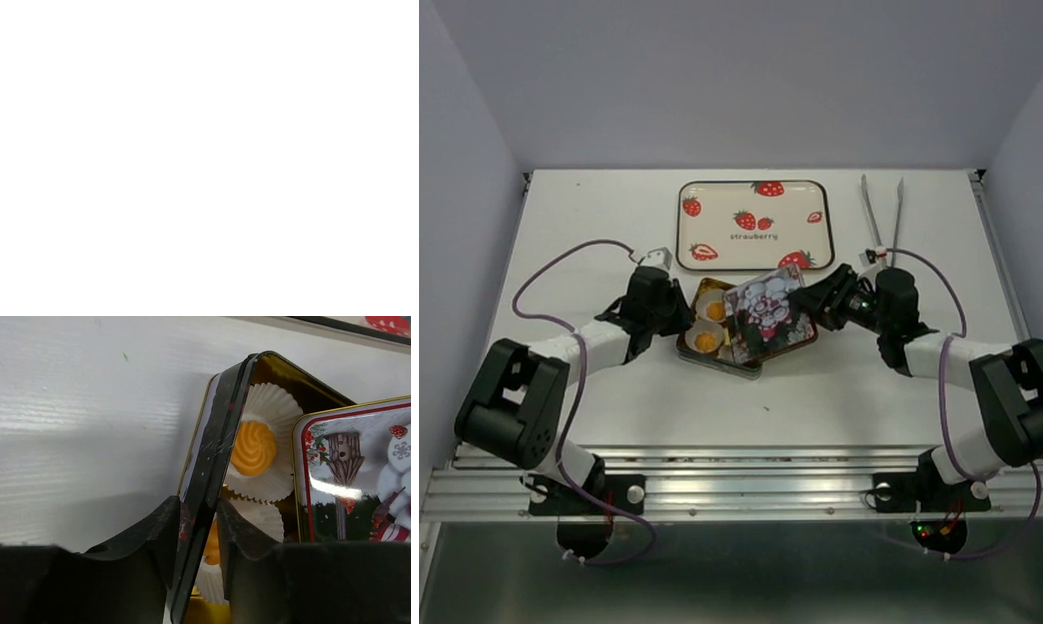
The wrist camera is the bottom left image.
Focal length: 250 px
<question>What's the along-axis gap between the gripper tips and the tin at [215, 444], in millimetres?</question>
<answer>13 millimetres</answer>
